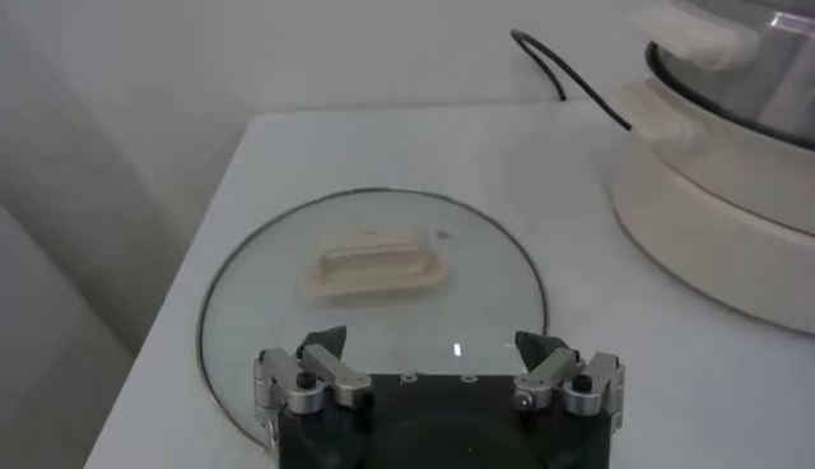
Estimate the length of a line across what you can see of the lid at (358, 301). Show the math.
Actual size ~ 27.0 cm
Edges: (198, 344), (529, 256)
Size in the image = sqrt((529 - 198)**2 + (344 - 256)**2) = 342 px
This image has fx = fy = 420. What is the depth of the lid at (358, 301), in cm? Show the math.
Distance from the camera = focal length * actual size / size in the image = 420 * 27.0 / 342 = 33.2 cm
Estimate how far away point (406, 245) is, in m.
0.30
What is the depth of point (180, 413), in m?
0.27
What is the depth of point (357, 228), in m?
0.39
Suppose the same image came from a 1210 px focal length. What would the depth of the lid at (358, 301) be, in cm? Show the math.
Distance from the camera = focal length * actual size / size in the image = 1210 * 27.0 / 342 = 95.5 cm
